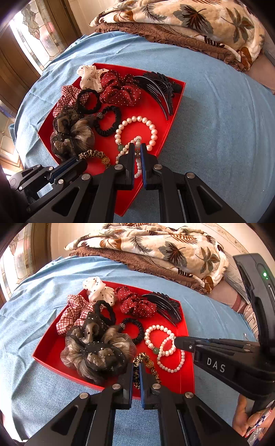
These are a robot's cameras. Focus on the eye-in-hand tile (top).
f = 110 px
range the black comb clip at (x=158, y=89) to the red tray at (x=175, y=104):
3.8 centimetres.
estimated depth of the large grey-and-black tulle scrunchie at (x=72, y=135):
14.6 centimetres.
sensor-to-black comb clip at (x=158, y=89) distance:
16.8 centimetres.
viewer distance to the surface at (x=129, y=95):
17.3 centimetres.
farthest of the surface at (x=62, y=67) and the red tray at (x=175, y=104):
The surface at (x=62, y=67).
